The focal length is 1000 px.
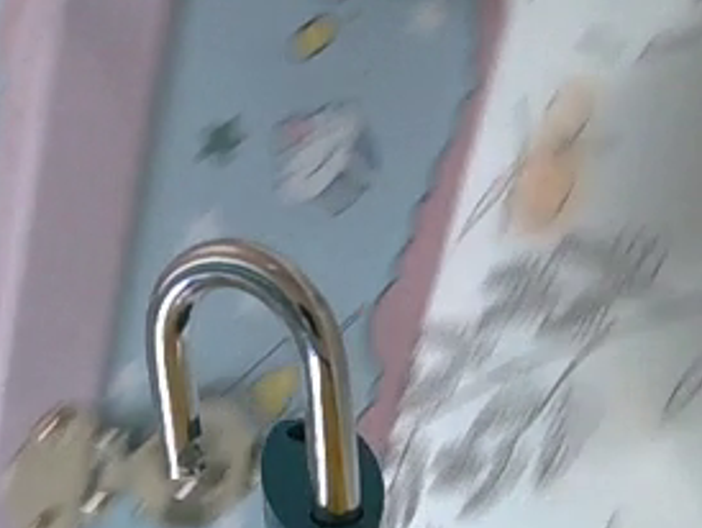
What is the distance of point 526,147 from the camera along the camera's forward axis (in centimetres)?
15.7

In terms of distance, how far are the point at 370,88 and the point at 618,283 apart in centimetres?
4.7

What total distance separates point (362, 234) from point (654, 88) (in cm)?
5.0

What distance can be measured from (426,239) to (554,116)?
31 mm

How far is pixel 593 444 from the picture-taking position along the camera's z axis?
0.476 feet

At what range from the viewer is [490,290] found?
0.163 metres

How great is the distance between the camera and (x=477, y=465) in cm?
16.4

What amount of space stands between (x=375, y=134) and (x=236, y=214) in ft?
0.084

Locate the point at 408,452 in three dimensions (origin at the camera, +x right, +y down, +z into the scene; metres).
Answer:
(0.010, 0.033, 0.178)

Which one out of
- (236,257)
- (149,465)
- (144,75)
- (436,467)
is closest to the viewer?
(236,257)

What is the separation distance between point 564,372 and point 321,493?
0.071 metres

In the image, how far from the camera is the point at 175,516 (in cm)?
15.6

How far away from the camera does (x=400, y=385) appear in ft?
0.587

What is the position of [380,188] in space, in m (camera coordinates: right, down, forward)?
(0.005, -0.012, 0.160)

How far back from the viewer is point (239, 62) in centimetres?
13.7

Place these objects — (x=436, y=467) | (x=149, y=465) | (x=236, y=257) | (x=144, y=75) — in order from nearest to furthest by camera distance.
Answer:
(x=236, y=257) → (x=144, y=75) → (x=149, y=465) → (x=436, y=467)

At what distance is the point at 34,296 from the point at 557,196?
7.7 cm

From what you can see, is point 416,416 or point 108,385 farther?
point 416,416

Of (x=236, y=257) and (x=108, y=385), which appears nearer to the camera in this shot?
(x=236, y=257)

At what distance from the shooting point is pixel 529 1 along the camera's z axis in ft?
0.518

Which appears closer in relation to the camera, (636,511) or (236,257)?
(236,257)

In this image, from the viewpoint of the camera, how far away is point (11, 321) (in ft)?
0.430

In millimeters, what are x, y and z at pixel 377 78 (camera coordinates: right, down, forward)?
(4, -28, 152)
